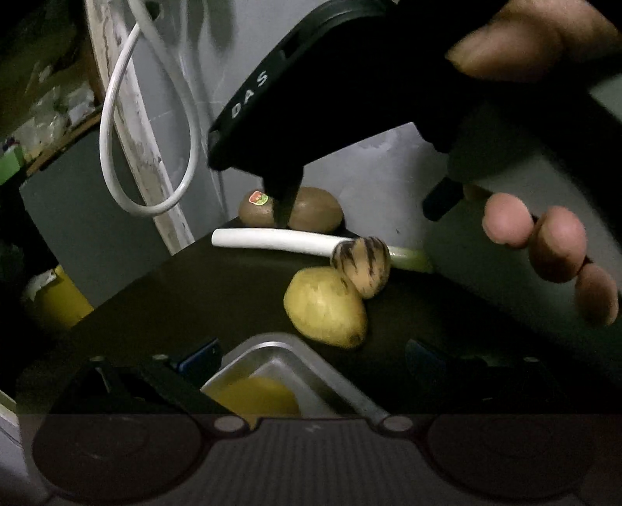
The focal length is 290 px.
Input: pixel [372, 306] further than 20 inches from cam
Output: no
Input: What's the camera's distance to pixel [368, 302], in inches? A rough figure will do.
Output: 10 inches
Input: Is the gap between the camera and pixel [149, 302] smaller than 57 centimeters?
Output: yes
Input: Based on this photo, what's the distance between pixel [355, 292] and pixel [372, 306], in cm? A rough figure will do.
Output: 5 centimeters
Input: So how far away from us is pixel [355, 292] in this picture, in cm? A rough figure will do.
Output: 21 centimeters
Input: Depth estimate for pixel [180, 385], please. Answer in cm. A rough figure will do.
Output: 8 centimeters
